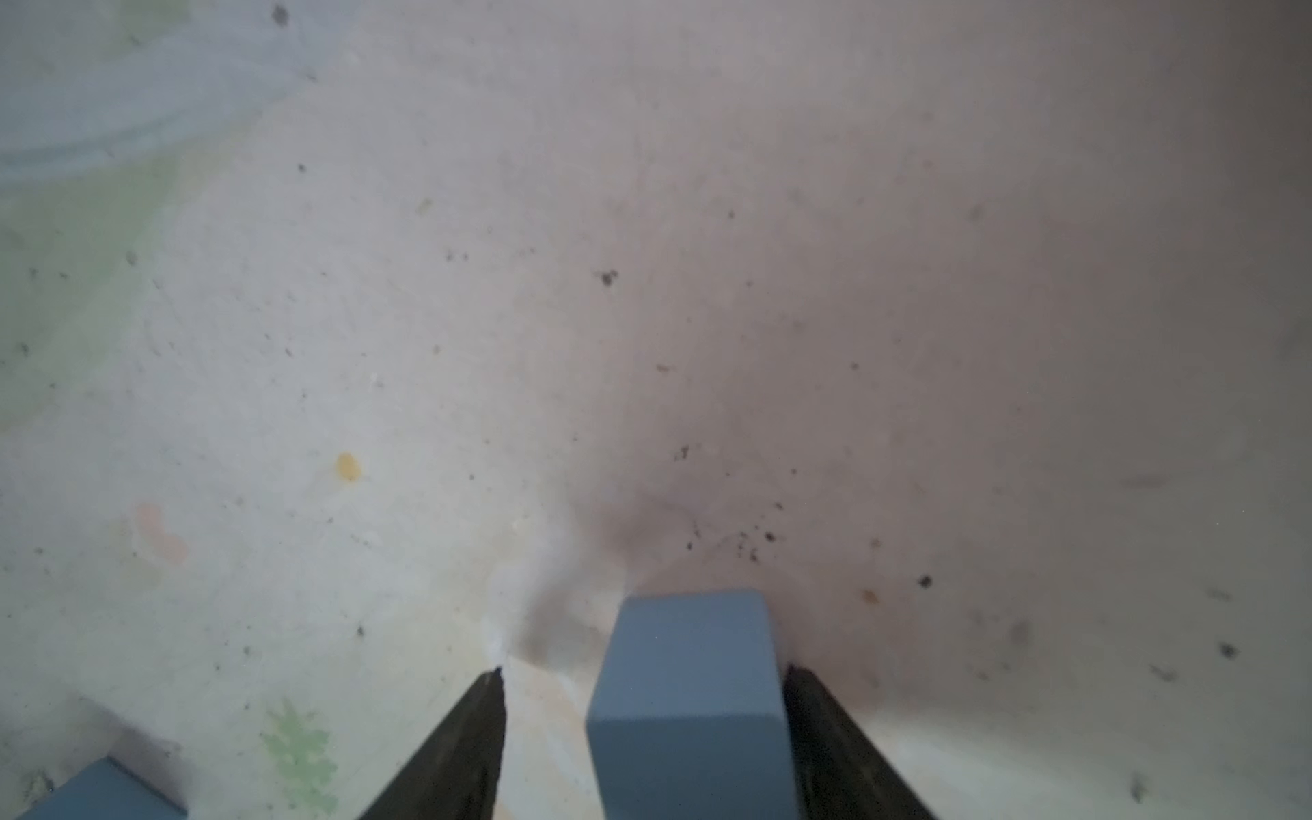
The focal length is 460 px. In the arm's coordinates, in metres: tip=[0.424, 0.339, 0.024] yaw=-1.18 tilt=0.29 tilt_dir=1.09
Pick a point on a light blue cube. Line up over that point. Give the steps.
Light blue cube: at (692, 682)
Going straight down, the gripper lands at: (638, 696)
Offset right in the picture ≈ 0.012 m
Offset up in the picture ≈ 0.018 m
Picture right, in the arm's axes = (cos(yaw), sin(yaw)) = (cos(-1.18), sin(-1.18)) = (0.381, -0.925)
Picture up, in the arm's axes = (-sin(yaw), cos(yaw)) = (0.925, 0.381)
Move = offset right · picture right + offset up · picture up = 0.012 · (0.381, -0.925) + 0.018 · (0.925, 0.381) = (0.021, -0.004) m
New position = tip + move = (0.424, 0.339) + (0.021, -0.004) = (0.445, 0.335) m
Distance to move = √(0.021² + (-0.004)²) = 0.021 m
Already lined up (within 0.02 m)? 0.021 ≥ 0.02, so no
